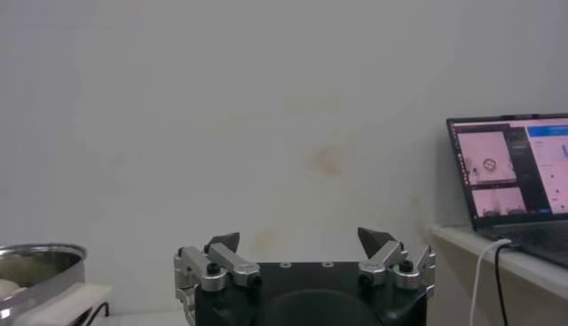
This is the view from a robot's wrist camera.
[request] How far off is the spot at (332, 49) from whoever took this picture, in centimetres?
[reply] Roughly 64.8 cm
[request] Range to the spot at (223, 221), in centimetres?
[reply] Roughly 65.1 cm
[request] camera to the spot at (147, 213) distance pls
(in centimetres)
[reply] Roughly 64.3 cm
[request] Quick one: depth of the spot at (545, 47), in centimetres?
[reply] Roughly 67.9 cm
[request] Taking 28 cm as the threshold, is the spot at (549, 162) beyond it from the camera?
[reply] Yep
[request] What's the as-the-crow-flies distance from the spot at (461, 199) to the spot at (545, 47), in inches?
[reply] Roughly 16.0 in
